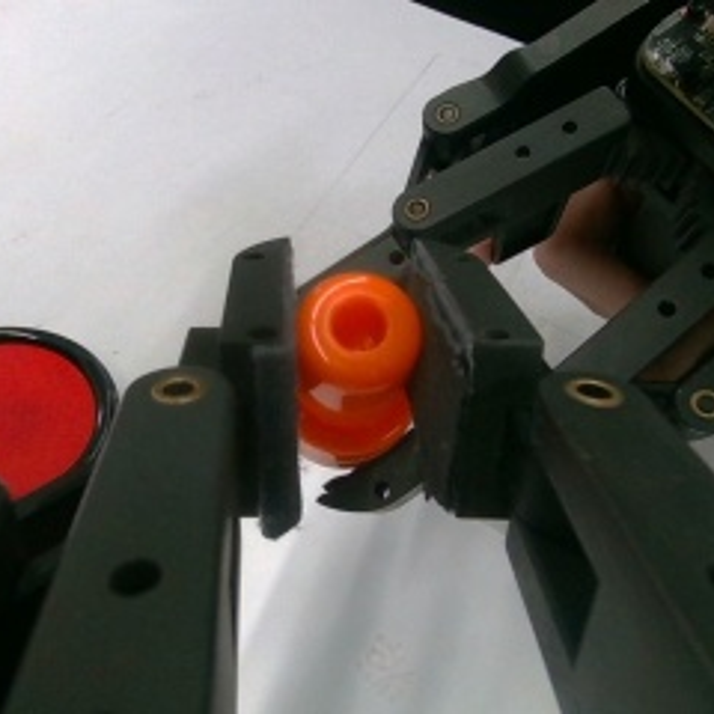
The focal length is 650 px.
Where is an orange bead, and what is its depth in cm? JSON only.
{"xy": [355, 313], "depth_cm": 9.4}
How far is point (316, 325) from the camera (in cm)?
9.3
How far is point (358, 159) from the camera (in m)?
0.317
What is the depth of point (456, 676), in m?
0.179
